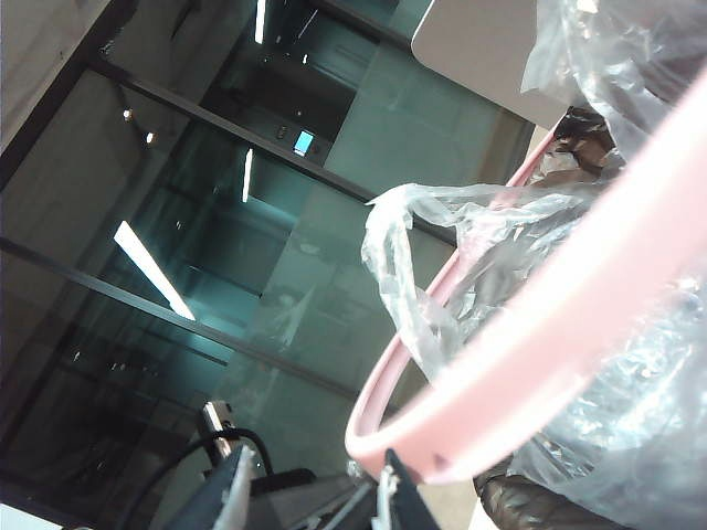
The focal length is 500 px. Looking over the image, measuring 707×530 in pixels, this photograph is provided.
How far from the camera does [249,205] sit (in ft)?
9.838

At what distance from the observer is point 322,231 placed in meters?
2.842

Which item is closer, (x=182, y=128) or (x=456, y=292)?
(x=456, y=292)

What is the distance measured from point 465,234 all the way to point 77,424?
3.042m

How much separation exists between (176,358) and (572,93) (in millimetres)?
2916

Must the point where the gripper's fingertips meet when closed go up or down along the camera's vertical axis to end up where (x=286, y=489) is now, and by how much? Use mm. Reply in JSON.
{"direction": "down", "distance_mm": 52}

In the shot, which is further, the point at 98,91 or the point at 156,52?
the point at 156,52

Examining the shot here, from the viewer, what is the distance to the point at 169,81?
10.081 ft

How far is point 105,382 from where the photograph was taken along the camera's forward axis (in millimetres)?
2772

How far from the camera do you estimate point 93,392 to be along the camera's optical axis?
2749 millimetres

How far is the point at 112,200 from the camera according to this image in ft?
9.507

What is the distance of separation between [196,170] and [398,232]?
3.066 m

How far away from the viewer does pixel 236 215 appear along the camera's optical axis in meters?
2.995

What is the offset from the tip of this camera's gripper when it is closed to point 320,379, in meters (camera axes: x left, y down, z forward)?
(0.195, 0.571, 2.534)

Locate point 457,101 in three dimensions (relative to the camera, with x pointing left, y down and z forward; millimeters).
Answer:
(-626, -1037, 3217)

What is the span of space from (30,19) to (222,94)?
1.108m

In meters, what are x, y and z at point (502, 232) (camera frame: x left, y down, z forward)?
(-0.071, -0.015, 0.249)

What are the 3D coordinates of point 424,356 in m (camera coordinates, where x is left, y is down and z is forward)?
(-0.025, 0.036, 0.194)

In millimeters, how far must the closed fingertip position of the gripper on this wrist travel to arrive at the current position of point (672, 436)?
94

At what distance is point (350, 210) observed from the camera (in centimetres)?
290.2

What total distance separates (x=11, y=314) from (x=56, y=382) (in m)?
0.475

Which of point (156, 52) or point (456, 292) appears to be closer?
point (456, 292)

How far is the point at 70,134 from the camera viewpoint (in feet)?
8.125

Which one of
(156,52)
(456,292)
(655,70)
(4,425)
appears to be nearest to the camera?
(655,70)

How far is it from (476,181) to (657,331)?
10.221 ft

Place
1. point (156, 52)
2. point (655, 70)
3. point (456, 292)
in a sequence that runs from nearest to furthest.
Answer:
1. point (655, 70)
2. point (456, 292)
3. point (156, 52)

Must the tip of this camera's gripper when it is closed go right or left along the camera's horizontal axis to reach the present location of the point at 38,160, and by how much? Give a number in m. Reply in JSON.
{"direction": "left", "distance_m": 1.479}
